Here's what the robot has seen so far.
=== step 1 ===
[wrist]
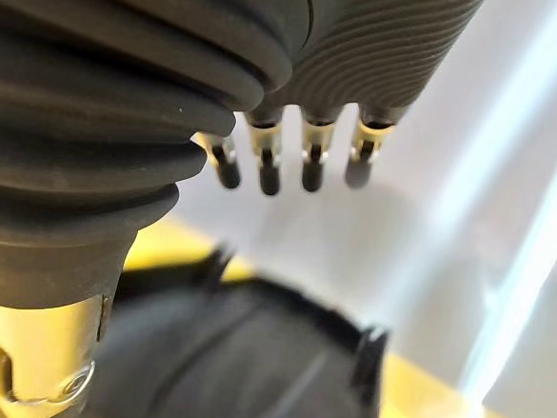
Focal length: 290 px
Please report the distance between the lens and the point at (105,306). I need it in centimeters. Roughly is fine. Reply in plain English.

The point at (105,306) appears at a camera distance of 9 cm.

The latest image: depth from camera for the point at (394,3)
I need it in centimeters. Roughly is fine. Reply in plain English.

The point at (394,3) has a depth from the camera of 7 cm.

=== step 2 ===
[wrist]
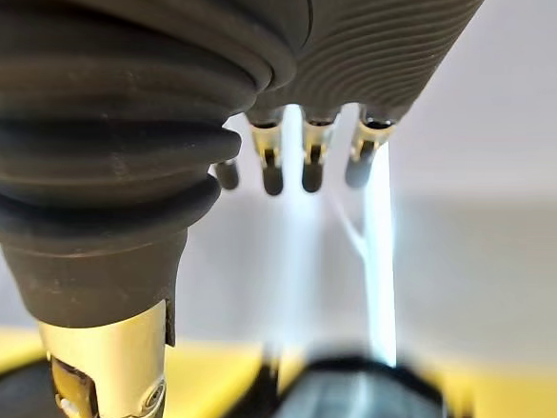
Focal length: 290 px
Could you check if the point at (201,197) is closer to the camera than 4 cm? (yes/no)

No.

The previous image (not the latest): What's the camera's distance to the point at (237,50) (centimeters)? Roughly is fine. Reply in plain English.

The distance between the lens and the point at (237,50) is 6 cm.

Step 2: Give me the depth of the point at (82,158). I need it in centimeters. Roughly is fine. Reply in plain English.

Measured from the camera, the point at (82,158) is 5 cm away.

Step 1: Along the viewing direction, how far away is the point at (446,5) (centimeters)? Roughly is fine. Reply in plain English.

The camera sees the point at (446,5) at a depth of 7 cm.

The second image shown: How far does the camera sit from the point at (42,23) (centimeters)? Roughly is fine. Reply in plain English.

The distance from the camera to the point at (42,23) is 4 cm.

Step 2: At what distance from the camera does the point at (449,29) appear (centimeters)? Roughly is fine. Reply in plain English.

The z-distance from the camera to the point at (449,29) is 7 cm.

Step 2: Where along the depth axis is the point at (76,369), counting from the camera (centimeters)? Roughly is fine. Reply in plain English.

From where the picture was taken, the point at (76,369) is about 8 cm away.

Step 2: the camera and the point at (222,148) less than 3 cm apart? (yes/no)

No.

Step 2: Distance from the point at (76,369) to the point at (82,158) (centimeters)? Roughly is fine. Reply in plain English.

The straight-line distance between the point at (82,158) and the point at (76,369) is 7 cm.

